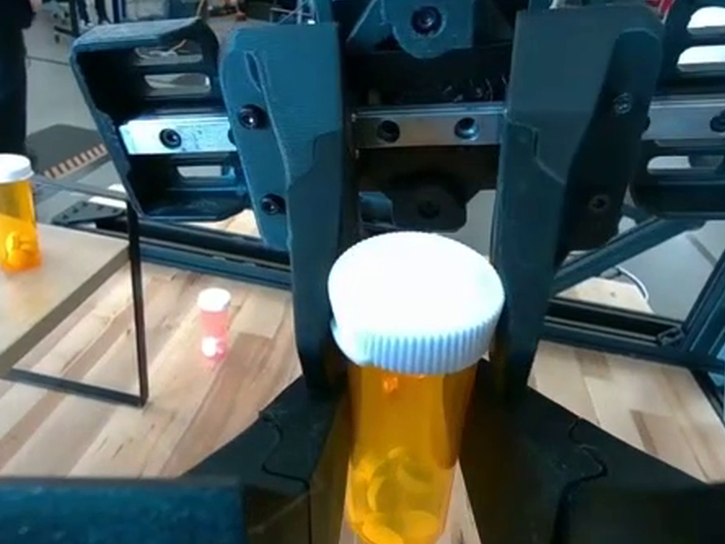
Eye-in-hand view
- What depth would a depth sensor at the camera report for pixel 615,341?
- I'd estimate 573mm.
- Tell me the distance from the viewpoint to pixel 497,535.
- Depth: 78mm.
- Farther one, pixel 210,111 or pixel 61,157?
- Pixel 61,157.
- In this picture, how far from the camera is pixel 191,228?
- 649mm, roughly.
